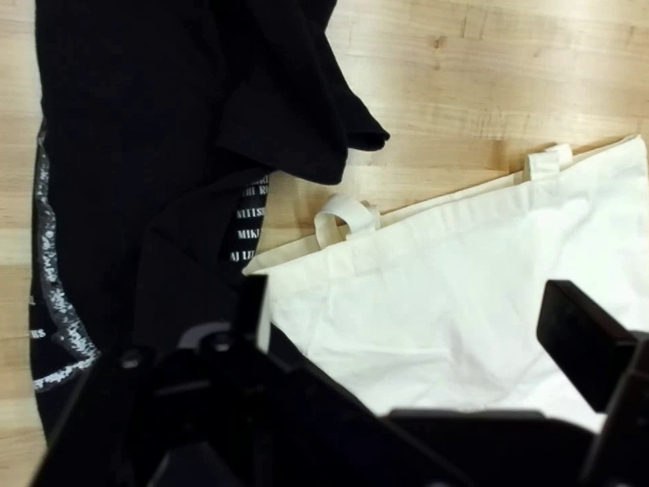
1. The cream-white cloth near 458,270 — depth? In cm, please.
43.8 centimetres.
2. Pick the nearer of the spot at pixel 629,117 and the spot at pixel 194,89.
The spot at pixel 194,89.
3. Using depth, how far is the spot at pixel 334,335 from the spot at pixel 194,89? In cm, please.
21.4 centimetres.
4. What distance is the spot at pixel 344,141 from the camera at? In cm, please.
32.6 centimetres.
